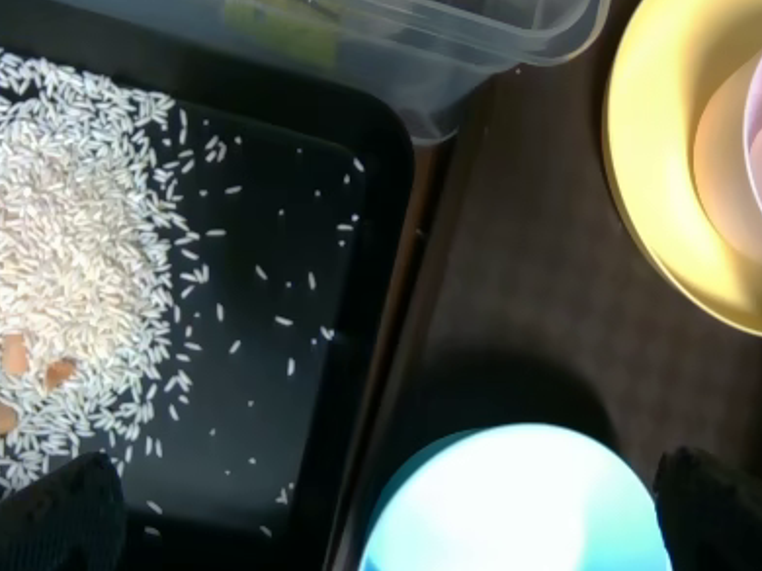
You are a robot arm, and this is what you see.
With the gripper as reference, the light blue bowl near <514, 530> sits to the right.
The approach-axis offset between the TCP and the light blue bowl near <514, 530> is 11.7 cm.
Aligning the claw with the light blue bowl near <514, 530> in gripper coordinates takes 5.4 cm right and 14.6 cm down.
